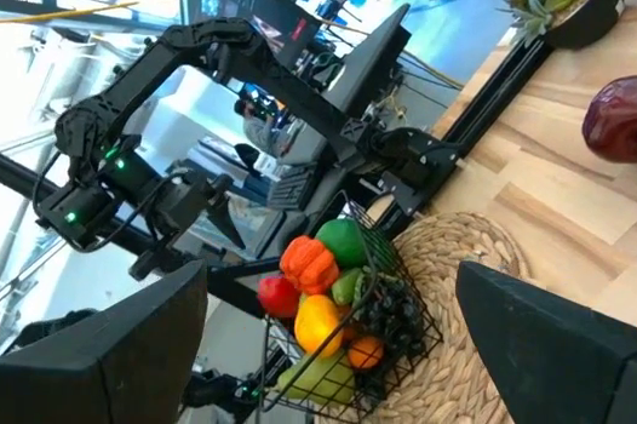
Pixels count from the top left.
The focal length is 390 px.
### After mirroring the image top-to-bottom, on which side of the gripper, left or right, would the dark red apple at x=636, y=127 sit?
right

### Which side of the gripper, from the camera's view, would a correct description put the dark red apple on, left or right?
right

